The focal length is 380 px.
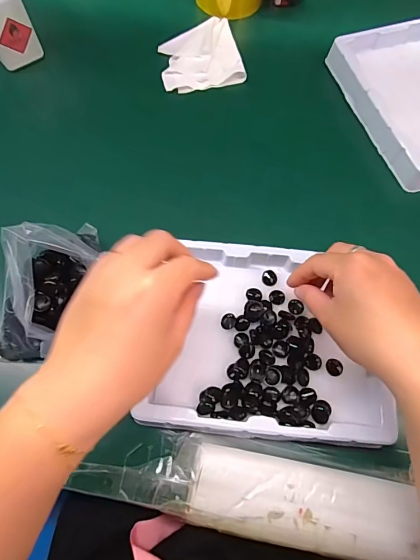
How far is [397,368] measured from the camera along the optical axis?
9.67 inches

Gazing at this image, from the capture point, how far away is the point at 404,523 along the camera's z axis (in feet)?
1.01

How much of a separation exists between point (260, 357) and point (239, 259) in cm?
9.6

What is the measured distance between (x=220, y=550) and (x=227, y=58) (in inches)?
22.00

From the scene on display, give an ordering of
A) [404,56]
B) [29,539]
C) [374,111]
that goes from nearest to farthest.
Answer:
[29,539], [374,111], [404,56]

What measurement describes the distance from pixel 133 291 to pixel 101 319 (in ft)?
0.08

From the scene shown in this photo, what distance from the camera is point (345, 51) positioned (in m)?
0.48

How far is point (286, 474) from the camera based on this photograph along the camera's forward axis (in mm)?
318

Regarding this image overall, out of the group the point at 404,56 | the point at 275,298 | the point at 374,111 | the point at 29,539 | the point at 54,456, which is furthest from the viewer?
the point at 404,56

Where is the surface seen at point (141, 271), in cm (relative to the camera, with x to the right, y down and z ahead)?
(-3.9, -0.5, 22.0)

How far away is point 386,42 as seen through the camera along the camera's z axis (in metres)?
0.51

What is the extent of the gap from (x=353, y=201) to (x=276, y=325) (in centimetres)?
19.4

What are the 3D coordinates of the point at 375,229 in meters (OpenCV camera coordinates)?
(0.189, -0.057, 0.438)

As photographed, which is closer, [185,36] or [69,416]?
[69,416]

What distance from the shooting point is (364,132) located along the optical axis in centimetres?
46.5

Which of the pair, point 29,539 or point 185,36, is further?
point 185,36

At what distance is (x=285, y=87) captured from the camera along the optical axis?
49.9cm

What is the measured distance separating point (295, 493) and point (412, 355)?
15.6 centimetres

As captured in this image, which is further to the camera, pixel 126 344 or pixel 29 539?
pixel 29 539

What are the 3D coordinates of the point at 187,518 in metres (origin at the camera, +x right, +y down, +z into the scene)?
(-0.018, 0.194, 0.311)

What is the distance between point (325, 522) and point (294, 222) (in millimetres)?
305

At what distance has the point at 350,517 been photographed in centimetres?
30.8

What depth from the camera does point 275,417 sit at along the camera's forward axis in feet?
1.06
